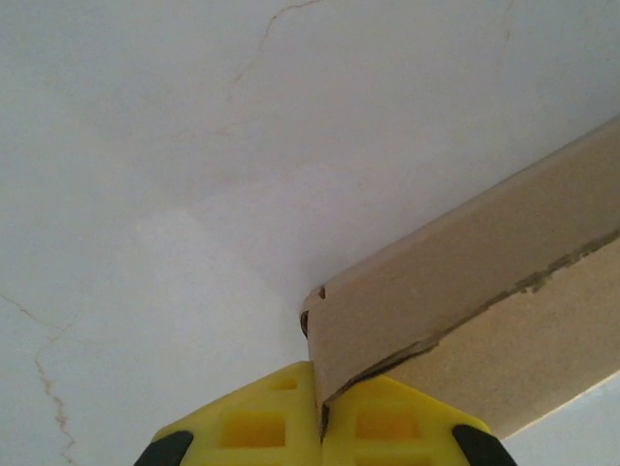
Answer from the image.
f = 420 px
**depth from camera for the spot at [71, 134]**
about 0.277 metres

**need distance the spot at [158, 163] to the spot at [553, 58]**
about 0.272 metres

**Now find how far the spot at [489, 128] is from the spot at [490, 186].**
about 0.039 metres

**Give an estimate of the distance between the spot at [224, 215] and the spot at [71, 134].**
about 0.118 metres

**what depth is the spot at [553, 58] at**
about 0.272 metres

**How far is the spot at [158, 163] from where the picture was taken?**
about 0.274 metres

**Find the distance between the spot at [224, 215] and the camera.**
about 0.269 metres

